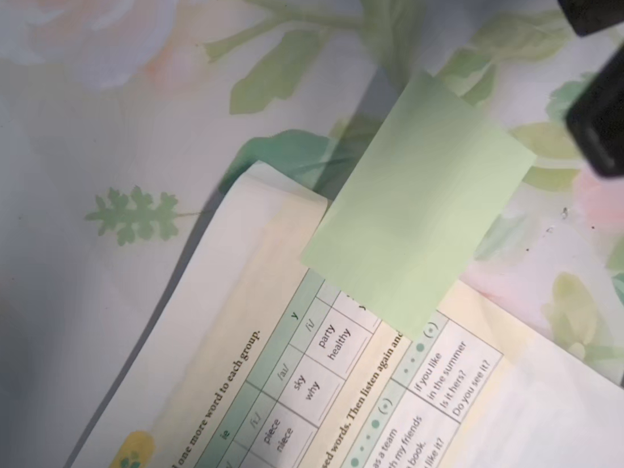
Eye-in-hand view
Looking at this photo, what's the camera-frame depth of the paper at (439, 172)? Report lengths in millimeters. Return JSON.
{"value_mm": 152}

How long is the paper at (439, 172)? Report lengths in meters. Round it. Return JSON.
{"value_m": 0.09}

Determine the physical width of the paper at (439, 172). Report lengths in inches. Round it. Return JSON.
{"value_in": 2}

